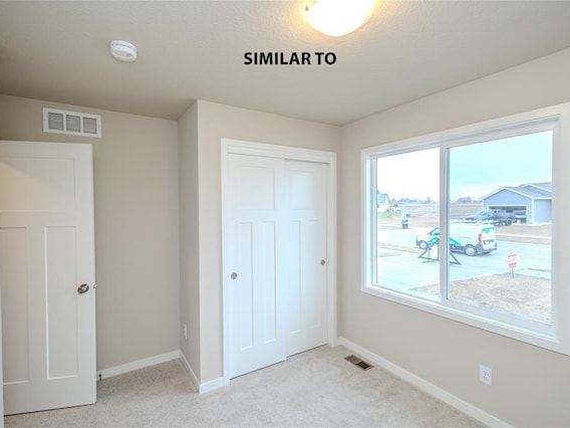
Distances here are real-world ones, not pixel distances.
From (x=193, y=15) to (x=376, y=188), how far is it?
2266mm

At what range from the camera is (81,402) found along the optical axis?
7.52 feet

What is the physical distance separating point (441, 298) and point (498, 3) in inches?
79.6

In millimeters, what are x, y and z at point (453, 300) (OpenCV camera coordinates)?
(1362, 702, 2300)

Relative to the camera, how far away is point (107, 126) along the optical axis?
2.73 metres

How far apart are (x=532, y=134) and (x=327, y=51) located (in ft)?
4.78

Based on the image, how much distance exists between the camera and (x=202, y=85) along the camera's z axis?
2180mm

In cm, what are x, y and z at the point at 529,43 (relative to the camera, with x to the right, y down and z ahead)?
(139, -96, 160)

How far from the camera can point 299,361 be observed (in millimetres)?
2920

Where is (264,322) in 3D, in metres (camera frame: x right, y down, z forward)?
(-0.20, 1.07, 2.84)

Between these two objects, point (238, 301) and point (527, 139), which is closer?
point (527, 139)

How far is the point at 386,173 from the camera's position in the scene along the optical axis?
2.93 meters

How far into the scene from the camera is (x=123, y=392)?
2.46 meters

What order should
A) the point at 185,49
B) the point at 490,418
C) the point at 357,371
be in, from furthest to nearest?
1. the point at 357,371
2. the point at 490,418
3. the point at 185,49

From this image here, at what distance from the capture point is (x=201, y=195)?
2466 millimetres

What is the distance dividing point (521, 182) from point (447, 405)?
1.77m

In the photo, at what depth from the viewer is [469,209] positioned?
2.24m

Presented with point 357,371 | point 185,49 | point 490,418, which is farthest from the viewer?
point 357,371

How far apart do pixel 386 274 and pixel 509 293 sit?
1.07 metres

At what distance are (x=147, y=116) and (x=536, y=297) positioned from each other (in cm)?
354

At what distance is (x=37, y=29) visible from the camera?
150 centimetres

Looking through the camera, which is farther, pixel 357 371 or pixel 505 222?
pixel 357 371

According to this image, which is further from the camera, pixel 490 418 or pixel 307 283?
pixel 307 283
